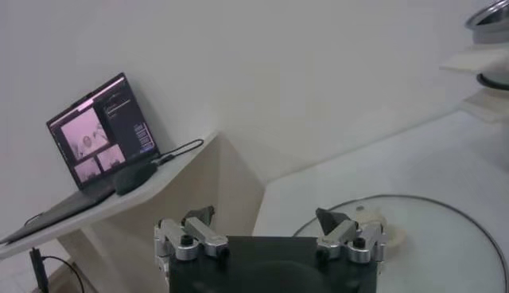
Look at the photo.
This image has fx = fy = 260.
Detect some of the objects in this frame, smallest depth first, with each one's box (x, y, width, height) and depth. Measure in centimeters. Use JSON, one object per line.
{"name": "black cable", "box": [476, 73, 33, 18], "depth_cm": 32.1}
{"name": "round glass lid", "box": [294, 195, 213, 98], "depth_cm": 32.8}
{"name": "black computer mouse", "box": [114, 162, 43, 33], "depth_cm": 49.2}
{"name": "black cable", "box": [157, 139, 47, 27], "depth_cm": 60.2}
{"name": "black laptop", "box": [0, 73, 159, 170], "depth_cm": 77.0}

